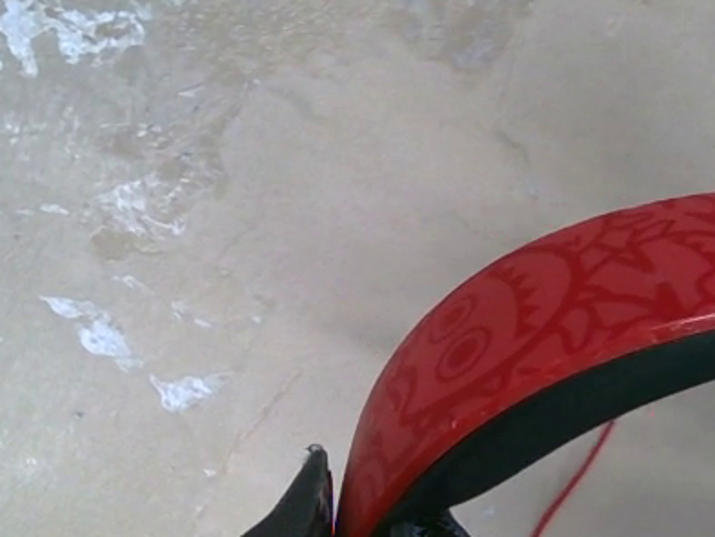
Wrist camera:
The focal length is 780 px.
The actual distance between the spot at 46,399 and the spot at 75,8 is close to 14.4 cm.
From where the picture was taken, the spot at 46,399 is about 30.4 cm away.
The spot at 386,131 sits 31.2 cm from the camera.
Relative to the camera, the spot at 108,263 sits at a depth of 30.3 cm.
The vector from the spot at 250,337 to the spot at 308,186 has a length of 6.3 cm.
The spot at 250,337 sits 31.2 cm from the camera.
